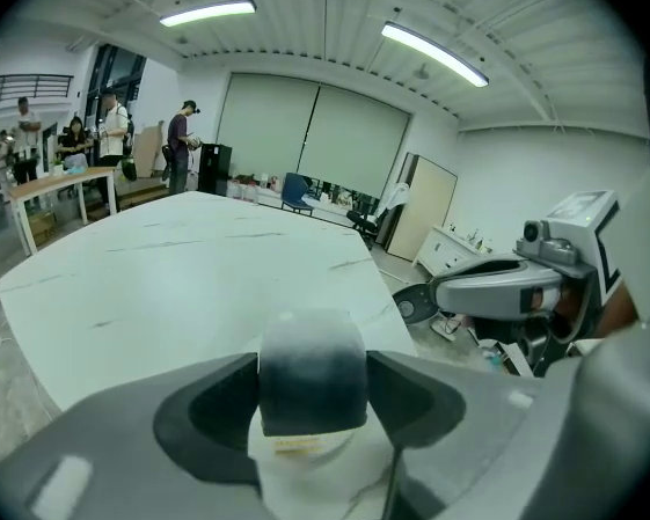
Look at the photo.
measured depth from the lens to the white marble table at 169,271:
0.20 m
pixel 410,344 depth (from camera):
0.23 m
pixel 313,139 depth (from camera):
2.94 m
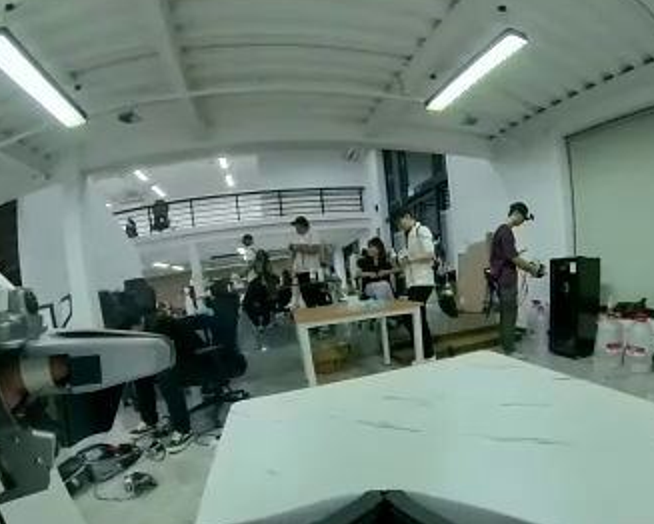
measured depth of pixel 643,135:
2.14 m
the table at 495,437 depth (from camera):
0.33 m
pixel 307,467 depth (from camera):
0.34 m
